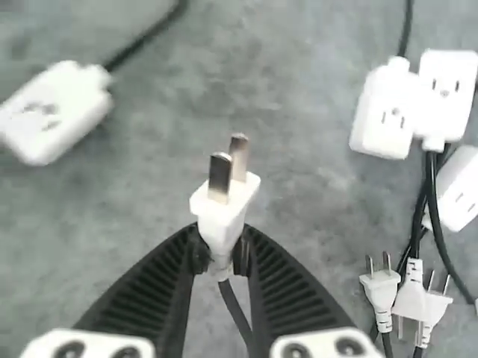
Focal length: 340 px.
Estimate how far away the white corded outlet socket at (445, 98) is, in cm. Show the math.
True size ≈ 5.1 cm
Endpoints: (443, 142), (449, 50)
Size in pixels = √((449 - 443)² + (142 - 50)²) = 92 px
Distance from the camera = focal length · true size / size in pixels = 340 · 5.1 / 92 = 18.8 cm
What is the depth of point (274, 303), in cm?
8.6
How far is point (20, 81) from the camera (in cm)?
17.2
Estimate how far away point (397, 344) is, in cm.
23.0
